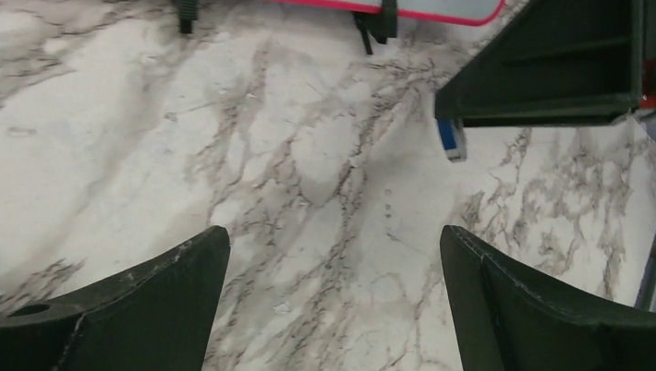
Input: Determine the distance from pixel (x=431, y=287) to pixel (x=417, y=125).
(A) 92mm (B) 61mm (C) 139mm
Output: (C)
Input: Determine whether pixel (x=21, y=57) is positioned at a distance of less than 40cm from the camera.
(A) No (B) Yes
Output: (B)
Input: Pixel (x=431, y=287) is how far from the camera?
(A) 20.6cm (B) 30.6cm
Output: (B)
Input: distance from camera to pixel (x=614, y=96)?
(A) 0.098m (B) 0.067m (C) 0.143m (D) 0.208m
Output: (C)
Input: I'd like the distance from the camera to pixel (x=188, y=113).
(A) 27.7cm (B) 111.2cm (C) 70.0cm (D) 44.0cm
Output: (A)
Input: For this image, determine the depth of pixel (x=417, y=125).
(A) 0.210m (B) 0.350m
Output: (B)
